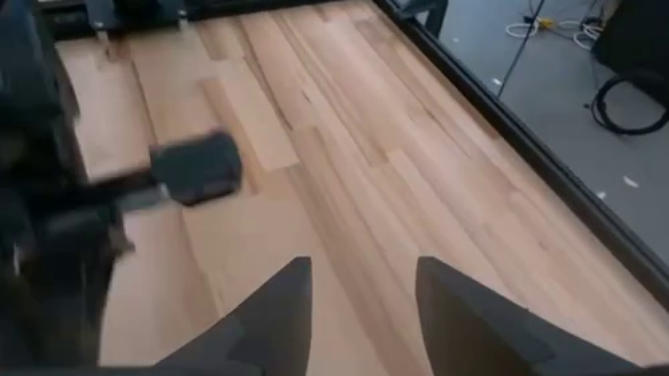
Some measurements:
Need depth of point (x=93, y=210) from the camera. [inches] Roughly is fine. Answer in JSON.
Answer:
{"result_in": 7}
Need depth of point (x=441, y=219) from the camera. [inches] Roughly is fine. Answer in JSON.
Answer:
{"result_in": 18}
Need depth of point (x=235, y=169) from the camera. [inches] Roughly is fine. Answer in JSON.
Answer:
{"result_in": 7}
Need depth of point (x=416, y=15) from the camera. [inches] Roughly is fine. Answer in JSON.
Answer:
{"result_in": 26}
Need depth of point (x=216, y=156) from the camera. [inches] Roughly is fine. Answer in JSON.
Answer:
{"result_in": 7}
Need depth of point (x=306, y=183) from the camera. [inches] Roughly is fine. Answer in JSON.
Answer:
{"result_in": 18}
